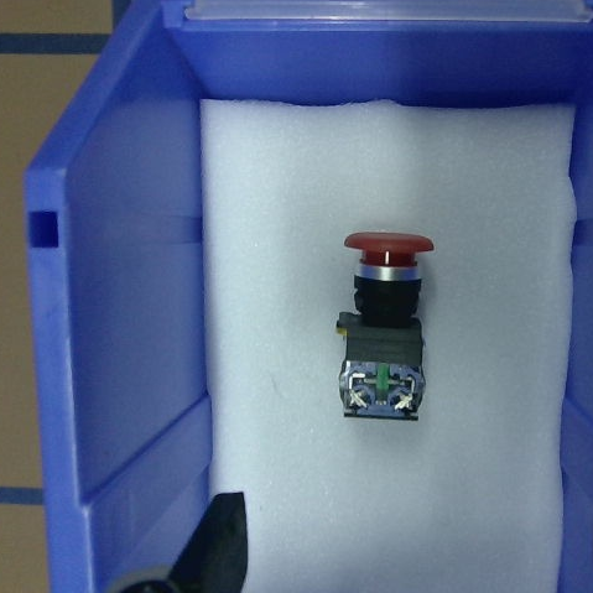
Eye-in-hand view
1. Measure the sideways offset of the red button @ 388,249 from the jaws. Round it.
1 cm to the left, roughly.
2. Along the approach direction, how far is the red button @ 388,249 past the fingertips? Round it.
8 cm forward.
